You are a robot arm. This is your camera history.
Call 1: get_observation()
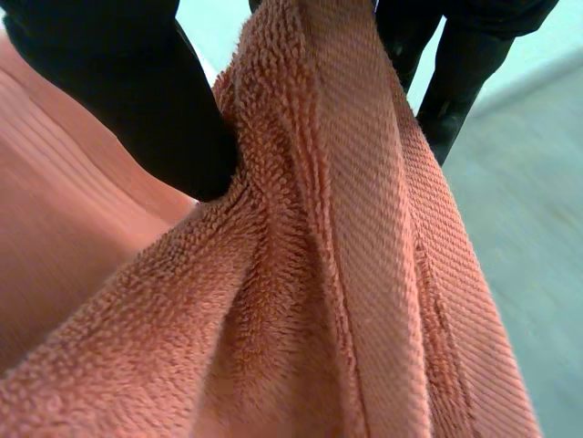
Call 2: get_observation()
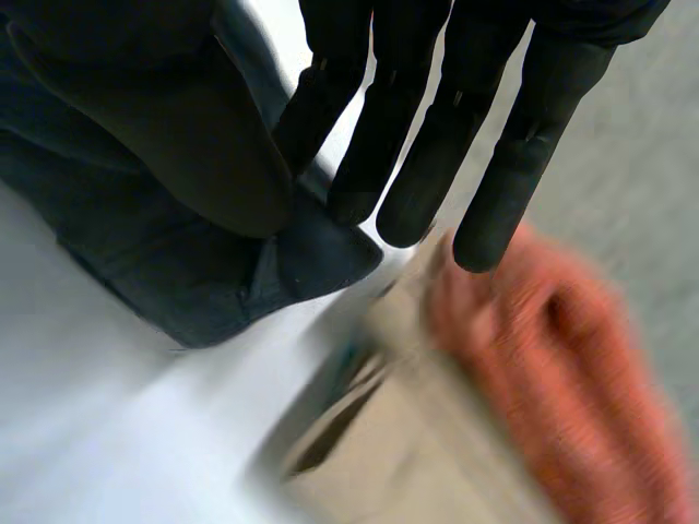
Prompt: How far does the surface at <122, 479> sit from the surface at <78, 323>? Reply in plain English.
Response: In the real scene, the surface at <78, 323> and the surface at <122, 479> are separated by 0.065 meters, point to point.

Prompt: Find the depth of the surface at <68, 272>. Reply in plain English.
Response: The z-distance from the camera to the surface at <68, 272> is 0.179 meters.

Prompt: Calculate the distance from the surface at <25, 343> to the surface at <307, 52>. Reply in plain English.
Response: A straight line from the surface at <25, 343> to the surface at <307, 52> would be 0.433 meters long.

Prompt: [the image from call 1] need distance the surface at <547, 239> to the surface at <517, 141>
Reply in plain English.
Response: The distance of the surface at <547, 239> from the surface at <517, 141> is about 0.223 meters.

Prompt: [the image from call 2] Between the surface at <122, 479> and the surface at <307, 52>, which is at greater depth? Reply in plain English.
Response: Of the surface at <122, 479> and the surface at <307, 52>, the camera is farther from the surface at <307, 52>.

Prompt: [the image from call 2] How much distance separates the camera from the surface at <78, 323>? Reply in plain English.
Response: The surface at <78, 323> lies at roughly 0.175 meters from the camera.

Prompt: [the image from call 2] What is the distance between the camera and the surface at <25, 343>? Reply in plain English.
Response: The camera sees the surface at <25, 343> at a depth of 0.157 meters.

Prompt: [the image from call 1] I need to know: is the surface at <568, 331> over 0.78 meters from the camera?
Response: no

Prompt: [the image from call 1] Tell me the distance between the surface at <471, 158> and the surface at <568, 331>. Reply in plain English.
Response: The segment joining the surface at <471, 158> and the surface at <568, 331> has a length of 0.364 meters.

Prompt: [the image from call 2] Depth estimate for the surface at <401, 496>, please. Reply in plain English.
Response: The z-distance from the camera to the surface at <401, 496> is 0.190 meters.

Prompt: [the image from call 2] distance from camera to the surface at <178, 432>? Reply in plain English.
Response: The surface at <178, 432> has a depth from the camera of 0.192 meters.

